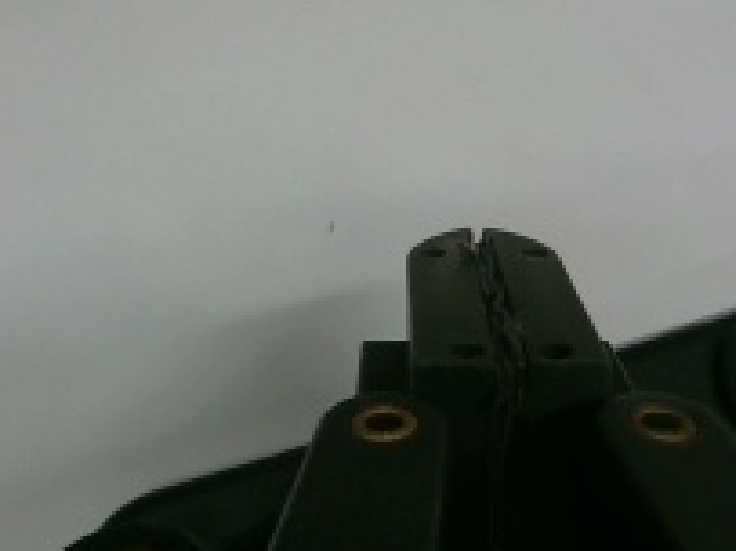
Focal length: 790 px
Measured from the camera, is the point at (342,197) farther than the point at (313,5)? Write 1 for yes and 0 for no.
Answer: 0
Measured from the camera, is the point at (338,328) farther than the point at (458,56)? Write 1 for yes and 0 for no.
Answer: 0
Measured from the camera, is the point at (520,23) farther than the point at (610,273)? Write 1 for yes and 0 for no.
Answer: 1
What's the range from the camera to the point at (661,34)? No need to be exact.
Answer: About 0.18 m from the camera.
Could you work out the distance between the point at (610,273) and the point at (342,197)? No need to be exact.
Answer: The distance is about 0.05 m.
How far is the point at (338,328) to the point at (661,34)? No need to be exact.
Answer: I get 0.11 m.
